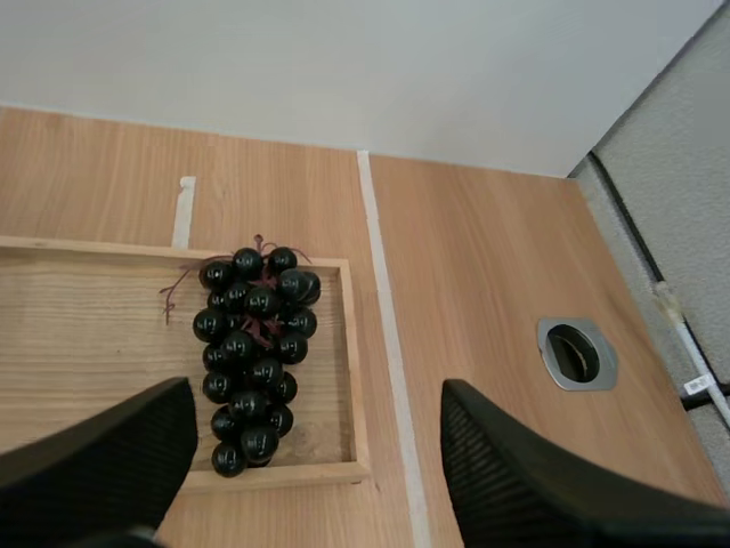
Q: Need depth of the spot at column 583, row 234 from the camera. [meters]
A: 0.486 m.
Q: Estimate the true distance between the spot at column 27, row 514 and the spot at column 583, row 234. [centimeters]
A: 51.9 cm.
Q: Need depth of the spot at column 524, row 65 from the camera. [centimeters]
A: 39.3 cm.
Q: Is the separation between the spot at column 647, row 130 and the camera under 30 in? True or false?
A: True.
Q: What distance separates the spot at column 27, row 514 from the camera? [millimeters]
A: 62 mm.
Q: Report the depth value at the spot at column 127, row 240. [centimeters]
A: 33.7 cm.
